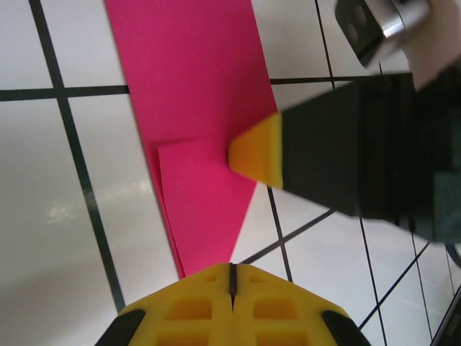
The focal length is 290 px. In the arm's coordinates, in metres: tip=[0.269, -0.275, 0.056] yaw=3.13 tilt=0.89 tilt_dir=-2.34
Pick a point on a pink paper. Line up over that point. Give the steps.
Pink paper: pixel (192, 58)
Spot straight below the gripper: (165, 260)
Offset right in the image ≈ 0.011 m
Offset up in the image ≈ 0.102 m
Image right, in the arm's axes = (cos(yaw), sin(yaw)) = (cos(3.13), sin(3.13)) = (-1.000, 0.012)
Image up, in the arm's axes = (-sin(yaw), cos(yaw)) = (-0.012, -1.000)
Move = offset right × image right + offset up × image up = 0.011 × (-1.000, 0.012) + 0.102 × (-0.012, -1.000) = (-0.012, -0.102) m
New position = tip + move = (0.269, -0.275) + (-0.012, -0.102) = (0.257, -0.377) m
Distance to move = √((-0.012)² + (-0.102)²) = 0.103 m
Already lined up (within 0.02 m)? 0.103 ≥ 0.02, so no
